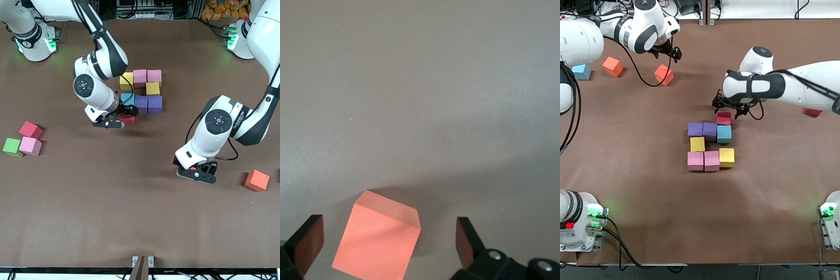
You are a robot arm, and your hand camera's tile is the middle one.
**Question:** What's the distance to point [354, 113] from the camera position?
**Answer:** 25.3 centimeters from the camera.

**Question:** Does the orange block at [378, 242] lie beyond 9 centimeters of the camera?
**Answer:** Yes

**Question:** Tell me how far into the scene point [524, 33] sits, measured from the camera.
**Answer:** That's 26.7 centimeters.

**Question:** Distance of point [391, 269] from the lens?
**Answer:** It's 19.3 centimeters away.

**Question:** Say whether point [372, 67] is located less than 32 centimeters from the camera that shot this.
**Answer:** Yes

